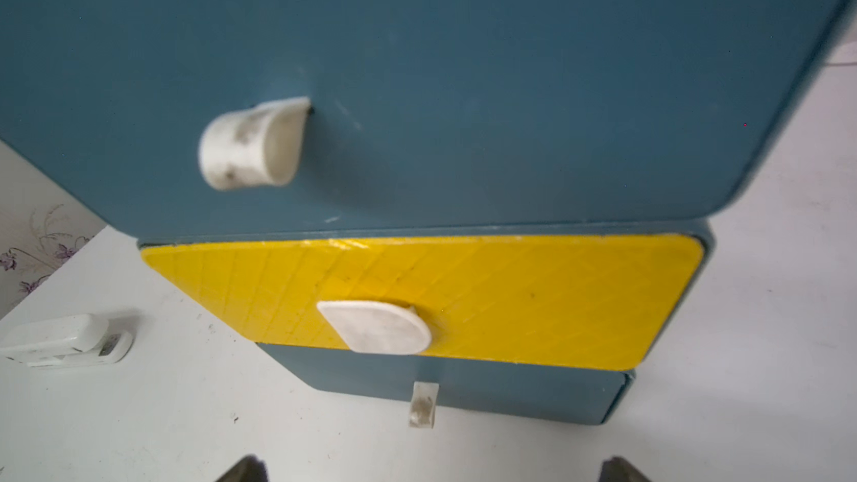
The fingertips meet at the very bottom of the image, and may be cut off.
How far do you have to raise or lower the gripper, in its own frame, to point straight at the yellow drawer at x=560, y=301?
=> Move 36 millimetres up.
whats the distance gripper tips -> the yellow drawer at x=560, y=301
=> 60 millimetres from the fingertips.
